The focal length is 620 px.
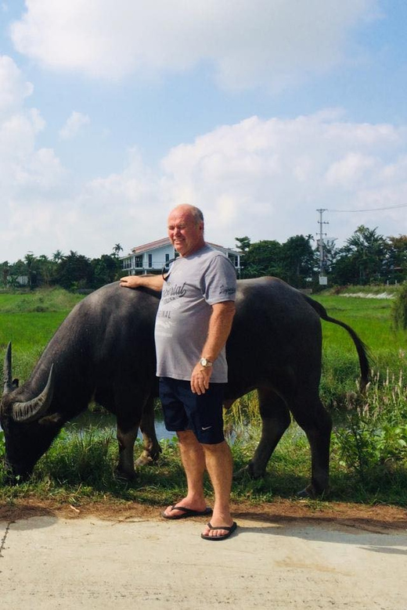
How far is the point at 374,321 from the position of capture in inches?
961

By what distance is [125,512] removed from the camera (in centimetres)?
401

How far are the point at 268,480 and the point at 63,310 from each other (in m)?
31.1

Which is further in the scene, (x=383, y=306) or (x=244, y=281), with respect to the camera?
(x=383, y=306)

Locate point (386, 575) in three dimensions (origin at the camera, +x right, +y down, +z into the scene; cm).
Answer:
(90, 133, 306)

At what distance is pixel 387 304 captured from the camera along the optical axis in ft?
119

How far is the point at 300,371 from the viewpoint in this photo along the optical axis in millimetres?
4613

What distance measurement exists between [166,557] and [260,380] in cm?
174

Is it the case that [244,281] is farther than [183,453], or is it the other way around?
[244,281]

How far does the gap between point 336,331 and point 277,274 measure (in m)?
29.1

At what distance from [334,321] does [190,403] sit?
2083 millimetres

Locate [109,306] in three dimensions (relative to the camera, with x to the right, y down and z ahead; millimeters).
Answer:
(-713, 9, 4715)

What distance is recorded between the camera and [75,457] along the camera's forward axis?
15.5 ft

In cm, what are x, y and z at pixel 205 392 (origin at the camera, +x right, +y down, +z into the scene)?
(1, 50, 356)

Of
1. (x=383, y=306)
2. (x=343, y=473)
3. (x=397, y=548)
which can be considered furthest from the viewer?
(x=383, y=306)

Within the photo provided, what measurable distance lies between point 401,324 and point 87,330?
35.3ft

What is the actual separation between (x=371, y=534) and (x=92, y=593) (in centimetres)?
173

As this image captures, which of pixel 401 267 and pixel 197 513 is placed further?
pixel 401 267

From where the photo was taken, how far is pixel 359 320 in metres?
24.9

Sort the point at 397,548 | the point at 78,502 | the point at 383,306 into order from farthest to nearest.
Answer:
1. the point at 383,306
2. the point at 78,502
3. the point at 397,548

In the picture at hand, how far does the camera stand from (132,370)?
4555mm

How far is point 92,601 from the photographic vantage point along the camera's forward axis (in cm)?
276

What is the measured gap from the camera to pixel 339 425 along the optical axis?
9.20 m
